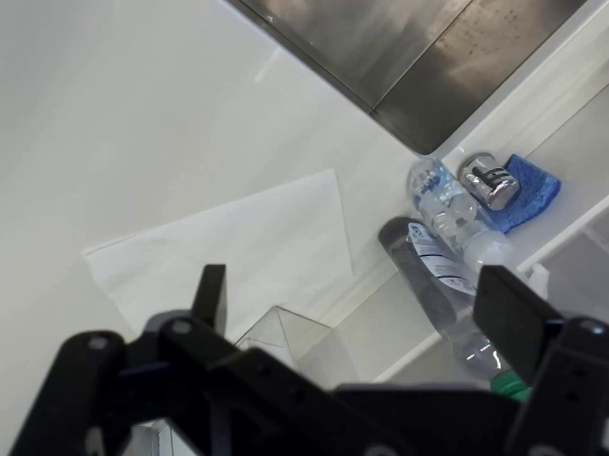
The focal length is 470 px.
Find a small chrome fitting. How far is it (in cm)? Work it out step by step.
Pixel: (488, 180)
Edges: (465, 158), (510, 201)
Span in the image = sqrt((510 - 465)^2 + (201 - 158)^2) = 62 px
Physical span: about 6.6 cm
Depth = focal length * physical span / span in the image = 470 * 6.6 / 62 = 50.0 cm
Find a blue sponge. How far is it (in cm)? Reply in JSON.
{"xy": [538, 186], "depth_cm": 49.0}
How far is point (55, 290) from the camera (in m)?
0.505
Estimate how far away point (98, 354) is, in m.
0.102
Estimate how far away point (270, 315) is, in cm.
60.7
